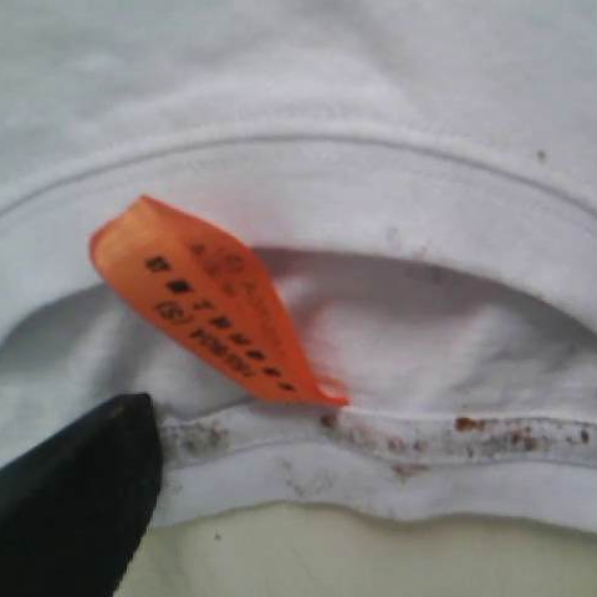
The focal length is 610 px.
**Question:** Need depth of the speckled collar seen at (406, 435) from the camera. No need to be exact. Reply in plain English.
**Answer:** It's about 119 mm away.

